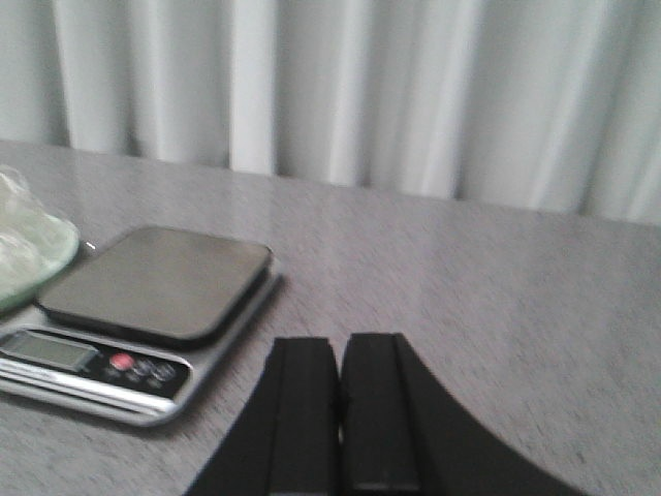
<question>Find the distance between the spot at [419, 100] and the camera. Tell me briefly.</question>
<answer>Depth: 67.1 cm.</answer>
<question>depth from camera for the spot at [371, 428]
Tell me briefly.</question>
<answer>I'd estimate 8.1 cm.</answer>
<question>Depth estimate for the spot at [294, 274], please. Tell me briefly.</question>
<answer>Around 48.3 cm.</answer>
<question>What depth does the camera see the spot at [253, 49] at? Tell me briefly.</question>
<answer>Roughly 65.9 cm.</answer>
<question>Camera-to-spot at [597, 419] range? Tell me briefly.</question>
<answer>Depth: 34.1 cm.</answer>
